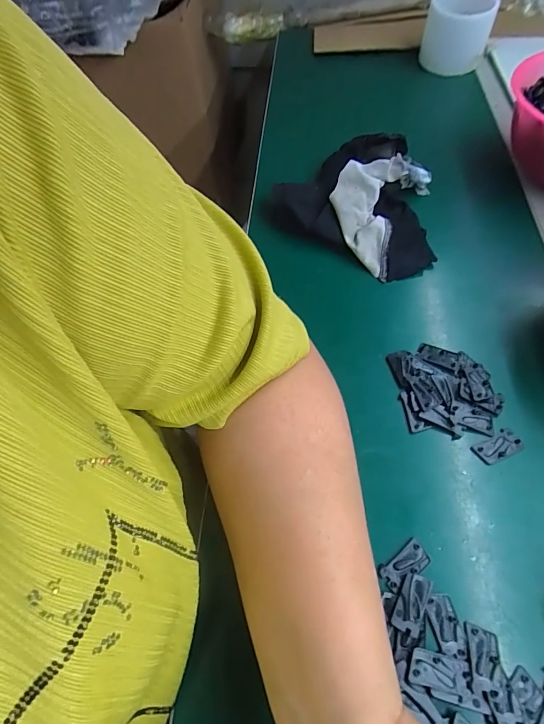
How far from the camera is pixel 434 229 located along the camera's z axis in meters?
0.421

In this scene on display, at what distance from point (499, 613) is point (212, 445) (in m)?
0.201

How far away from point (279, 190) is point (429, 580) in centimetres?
37.9

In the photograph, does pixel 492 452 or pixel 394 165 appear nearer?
pixel 492 452

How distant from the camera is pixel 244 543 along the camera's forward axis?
0.213 meters

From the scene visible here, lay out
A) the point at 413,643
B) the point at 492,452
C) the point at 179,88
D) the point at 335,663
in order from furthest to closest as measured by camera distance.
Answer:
the point at 179,88 → the point at 492,452 → the point at 413,643 → the point at 335,663

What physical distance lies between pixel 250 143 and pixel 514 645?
1024 mm

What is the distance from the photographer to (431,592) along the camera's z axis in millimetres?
248

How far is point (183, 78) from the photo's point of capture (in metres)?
0.717

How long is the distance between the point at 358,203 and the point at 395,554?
310 millimetres

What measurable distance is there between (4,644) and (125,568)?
1.60 inches

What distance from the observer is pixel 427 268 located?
15.05 inches

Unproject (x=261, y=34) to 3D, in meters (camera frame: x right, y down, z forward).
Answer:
(-0.017, -0.565, 0.690)

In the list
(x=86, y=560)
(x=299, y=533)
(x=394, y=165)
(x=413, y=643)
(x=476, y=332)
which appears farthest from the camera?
(x=394, y=165)

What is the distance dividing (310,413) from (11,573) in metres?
0.152

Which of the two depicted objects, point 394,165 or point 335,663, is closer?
point 335,663

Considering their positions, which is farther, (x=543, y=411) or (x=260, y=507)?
(x=543, y=411)

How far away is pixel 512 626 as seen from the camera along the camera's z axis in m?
0.239

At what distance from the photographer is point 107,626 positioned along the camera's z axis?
0.145 meters

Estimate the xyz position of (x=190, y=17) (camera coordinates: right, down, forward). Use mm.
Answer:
(-130, -551, 641)

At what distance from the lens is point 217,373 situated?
0.689 ft

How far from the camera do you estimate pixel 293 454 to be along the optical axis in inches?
8.50

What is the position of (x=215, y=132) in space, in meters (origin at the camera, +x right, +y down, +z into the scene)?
(-0.136, -0.551, 0.960)
